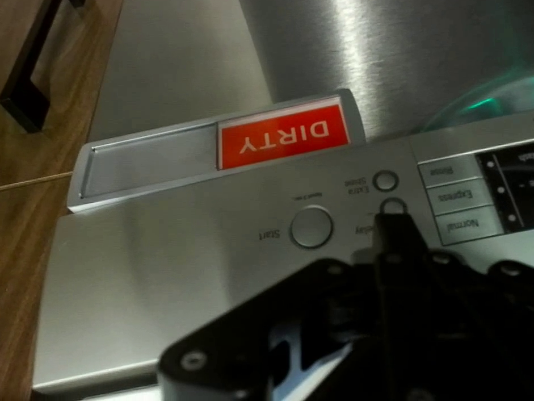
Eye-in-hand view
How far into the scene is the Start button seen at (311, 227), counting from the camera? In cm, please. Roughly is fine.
The depth is 21 cm.

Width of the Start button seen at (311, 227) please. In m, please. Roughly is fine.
Around 0.02 m across.

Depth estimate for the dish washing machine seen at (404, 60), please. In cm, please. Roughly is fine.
Roughly 28 cm.

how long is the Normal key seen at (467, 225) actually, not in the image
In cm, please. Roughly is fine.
close to 3 cm

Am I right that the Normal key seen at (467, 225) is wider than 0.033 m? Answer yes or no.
No.

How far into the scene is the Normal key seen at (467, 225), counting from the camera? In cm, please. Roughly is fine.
Roughly 20 cm from the viewpoint.

